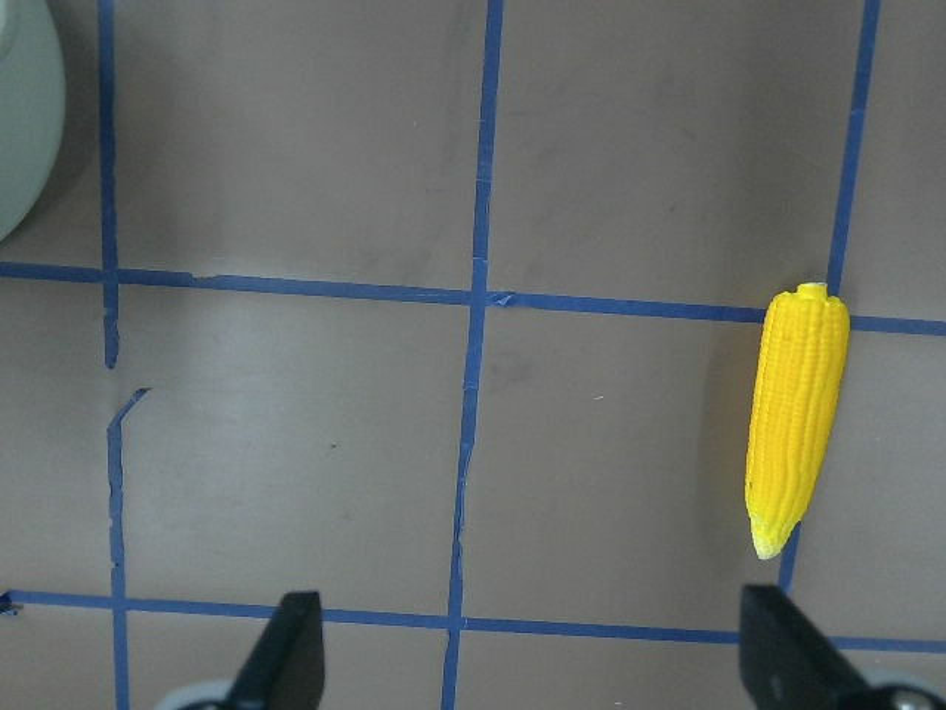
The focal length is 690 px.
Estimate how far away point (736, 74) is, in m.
0.43
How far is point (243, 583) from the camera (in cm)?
49.6
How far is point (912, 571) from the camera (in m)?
0.50
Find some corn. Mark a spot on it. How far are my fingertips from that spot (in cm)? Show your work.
Where the fingertips would meet: at (527, 604), depth ≈ 16.0 cm
Corn: at (803, 354), depth ≈ 42.2 cm
Ahead = object depth − fingertip depth = 42.2 − 16.0 = 26.2 cm
Right of the fingertips ≈ 19.0 cm
Down from the fingertips ≈ -6.0 cm
Total distance = √(ahead² + right² + down²) = √(26.2² + 19.0² + (-6.0)²) = 32.9 cm
